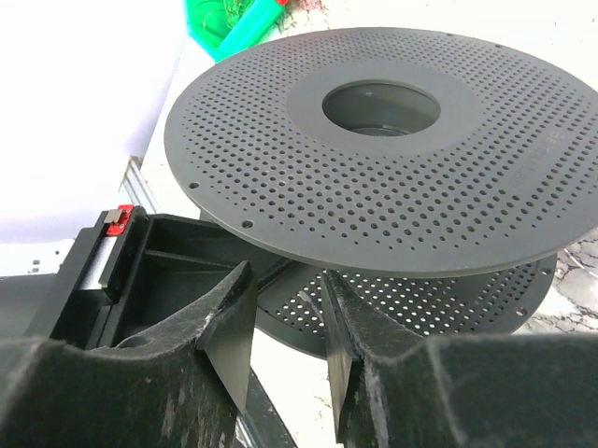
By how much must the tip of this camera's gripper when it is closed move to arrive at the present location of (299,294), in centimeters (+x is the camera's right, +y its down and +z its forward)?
(0.5, 1.3, 2.9)

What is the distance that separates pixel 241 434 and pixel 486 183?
1.530 ft

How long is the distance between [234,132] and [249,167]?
0.027 meters

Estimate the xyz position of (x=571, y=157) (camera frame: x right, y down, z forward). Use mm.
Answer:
(107, -27, 143)

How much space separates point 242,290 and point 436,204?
73 millimetres

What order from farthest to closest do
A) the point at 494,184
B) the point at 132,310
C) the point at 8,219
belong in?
the point at 8,219
the point at 132,310
the point at 494,184

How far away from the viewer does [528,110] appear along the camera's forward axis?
169 millimetres

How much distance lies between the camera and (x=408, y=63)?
0.678 feet

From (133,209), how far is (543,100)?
0.670 feet

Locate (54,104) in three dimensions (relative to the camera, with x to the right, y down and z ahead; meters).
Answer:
(-0.447, -0.222, 0.654)

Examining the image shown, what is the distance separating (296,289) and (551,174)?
117 millimetres

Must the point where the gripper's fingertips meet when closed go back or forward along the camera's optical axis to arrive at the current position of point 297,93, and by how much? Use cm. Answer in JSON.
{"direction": "forward", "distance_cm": 3.5}

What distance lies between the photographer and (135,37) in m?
0.657

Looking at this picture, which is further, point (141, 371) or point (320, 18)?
point (320, 18)

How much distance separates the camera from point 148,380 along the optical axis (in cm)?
4.9

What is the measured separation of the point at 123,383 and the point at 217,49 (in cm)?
53.5

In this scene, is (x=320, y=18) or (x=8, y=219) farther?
(x=8, y=219)

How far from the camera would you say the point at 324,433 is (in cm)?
38.1

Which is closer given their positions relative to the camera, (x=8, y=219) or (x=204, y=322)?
(x=204, y=322)

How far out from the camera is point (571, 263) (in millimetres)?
247

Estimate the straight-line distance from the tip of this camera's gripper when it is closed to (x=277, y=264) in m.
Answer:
0.030

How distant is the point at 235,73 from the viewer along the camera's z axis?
0.204 m

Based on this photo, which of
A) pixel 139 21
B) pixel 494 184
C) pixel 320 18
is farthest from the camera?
pixel 139 21

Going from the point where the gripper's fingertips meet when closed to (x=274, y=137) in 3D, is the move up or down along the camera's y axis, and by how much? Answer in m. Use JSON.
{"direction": "up", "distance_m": 0.058}

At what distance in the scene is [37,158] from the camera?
694mm

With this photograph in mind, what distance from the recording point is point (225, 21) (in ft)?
1.759

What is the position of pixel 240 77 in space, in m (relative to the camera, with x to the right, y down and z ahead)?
(-0.033, -0.081, 0.198)
